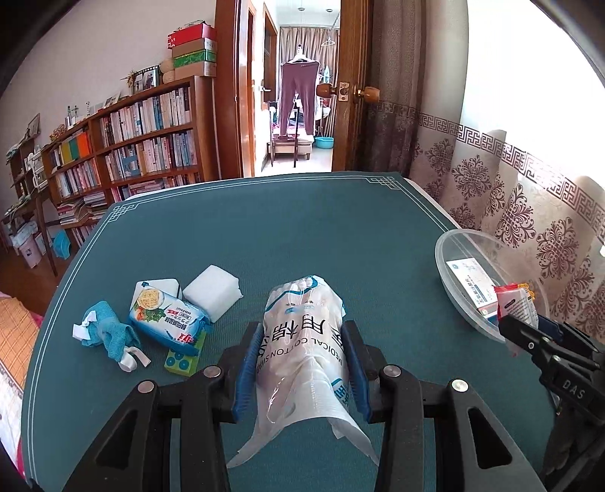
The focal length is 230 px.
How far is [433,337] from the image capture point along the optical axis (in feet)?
0.740

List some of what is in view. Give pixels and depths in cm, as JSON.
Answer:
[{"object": "cotton swab bag", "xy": [302, 333], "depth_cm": 10.2}]

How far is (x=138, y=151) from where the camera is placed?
1006 mm

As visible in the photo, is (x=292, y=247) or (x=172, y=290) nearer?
(x=172, y=290)

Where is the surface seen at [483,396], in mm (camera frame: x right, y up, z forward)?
(192, -139, 165)

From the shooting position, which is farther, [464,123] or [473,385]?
[464,123]

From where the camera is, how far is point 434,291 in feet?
0.907

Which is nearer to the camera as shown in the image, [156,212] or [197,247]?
[197,247]

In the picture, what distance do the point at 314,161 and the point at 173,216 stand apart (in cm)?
310.4

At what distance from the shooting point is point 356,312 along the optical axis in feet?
0.834

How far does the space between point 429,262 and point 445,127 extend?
0.611m

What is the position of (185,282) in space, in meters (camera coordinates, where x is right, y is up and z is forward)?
(-0.155, -0.021, 0.277)

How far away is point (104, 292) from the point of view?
0.252 metres

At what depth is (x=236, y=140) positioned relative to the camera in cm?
119.6

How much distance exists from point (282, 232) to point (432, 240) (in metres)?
0.255

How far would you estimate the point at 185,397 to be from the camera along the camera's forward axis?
2.37 inches

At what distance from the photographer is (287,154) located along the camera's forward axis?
3.123m

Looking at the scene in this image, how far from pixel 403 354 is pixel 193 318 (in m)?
0.209
